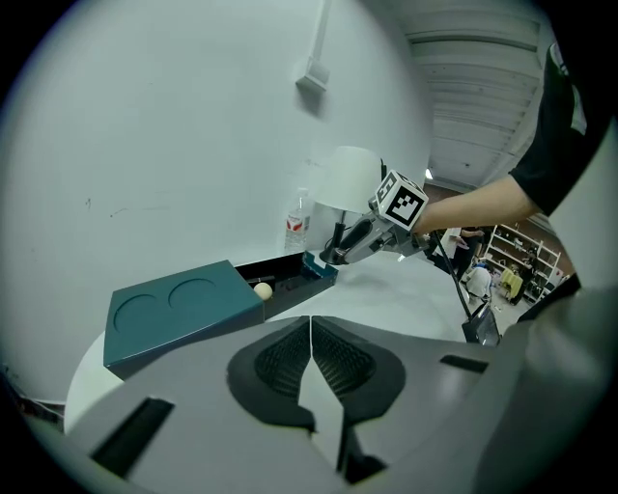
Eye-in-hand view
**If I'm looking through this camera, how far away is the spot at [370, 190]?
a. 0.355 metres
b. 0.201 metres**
a

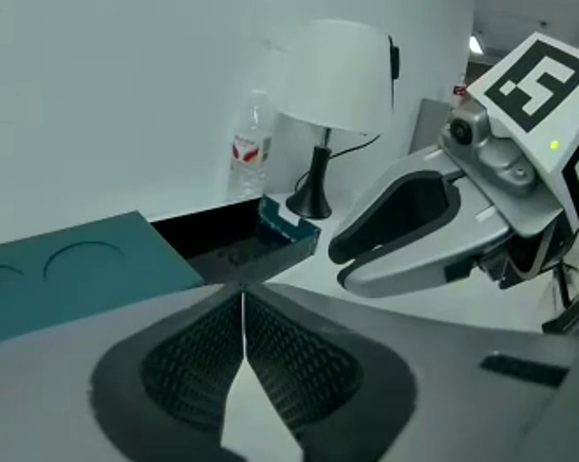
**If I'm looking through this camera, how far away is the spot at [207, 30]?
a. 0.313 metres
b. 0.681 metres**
a

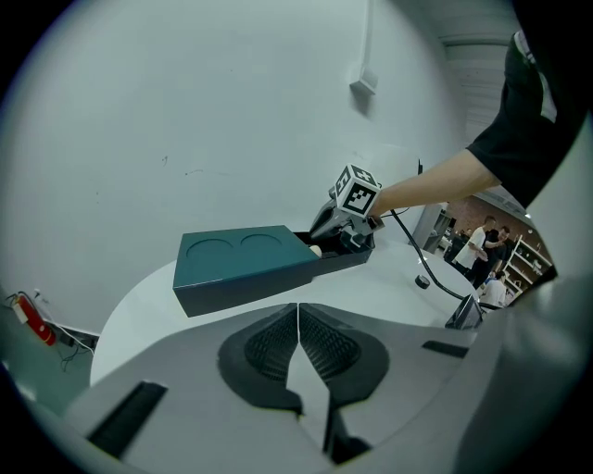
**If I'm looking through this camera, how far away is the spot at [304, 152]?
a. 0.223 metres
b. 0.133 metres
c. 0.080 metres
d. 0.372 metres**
d

